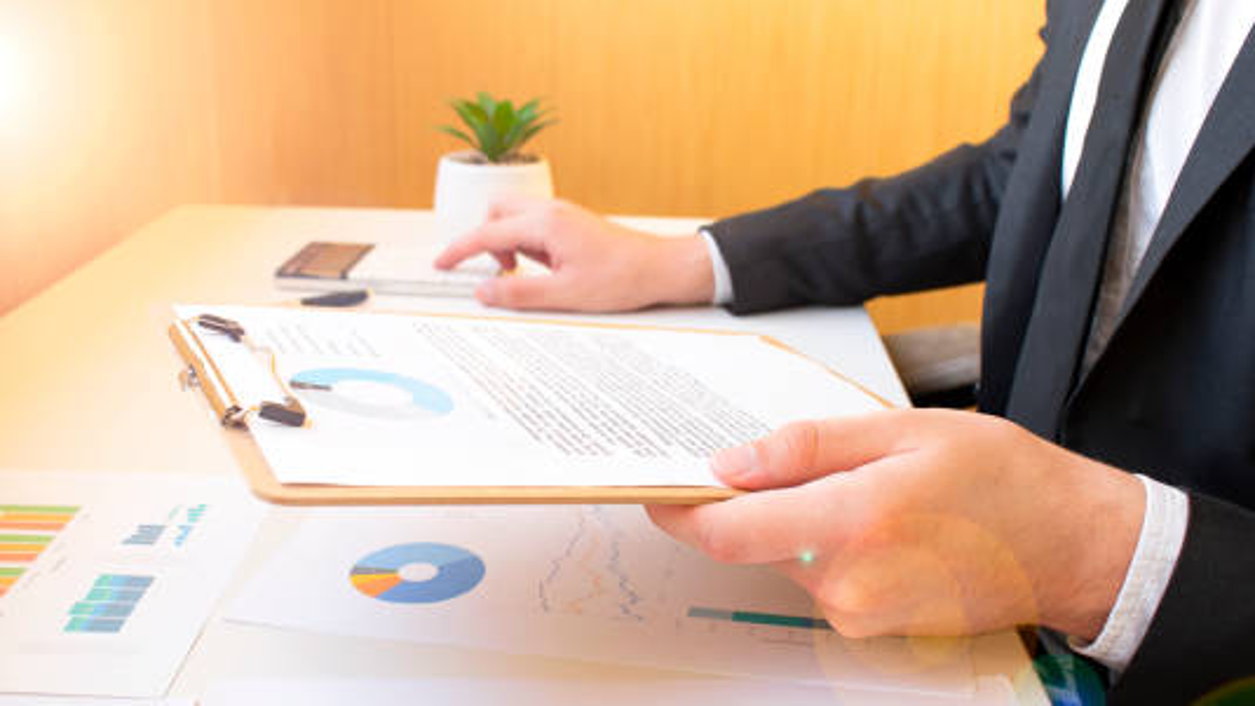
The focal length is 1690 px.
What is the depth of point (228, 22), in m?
1.36
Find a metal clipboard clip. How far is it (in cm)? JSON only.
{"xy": [221, 385], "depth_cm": 61.2}
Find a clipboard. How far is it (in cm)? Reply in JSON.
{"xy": [428, 493], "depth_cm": 55.8}
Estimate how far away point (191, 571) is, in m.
0.66
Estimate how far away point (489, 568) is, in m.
0.67
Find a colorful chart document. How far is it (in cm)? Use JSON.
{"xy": [573, 599], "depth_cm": 65.3}
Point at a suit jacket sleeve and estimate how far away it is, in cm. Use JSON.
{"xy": [878, 228], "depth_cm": 104.1}
